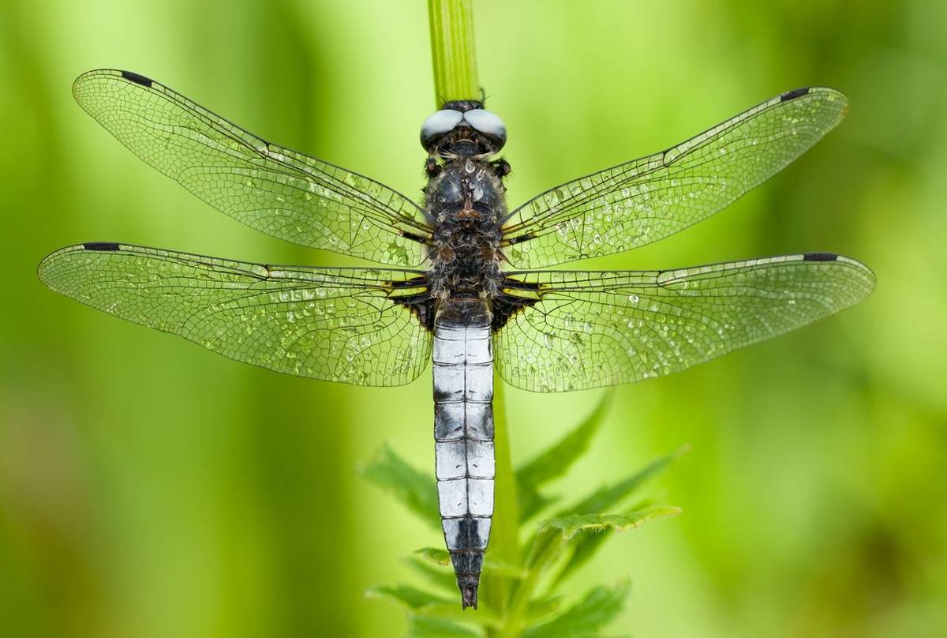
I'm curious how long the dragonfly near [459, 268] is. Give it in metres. My estimate is 0.072 m.
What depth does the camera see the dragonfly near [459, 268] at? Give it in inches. Roughly 4.4 in.
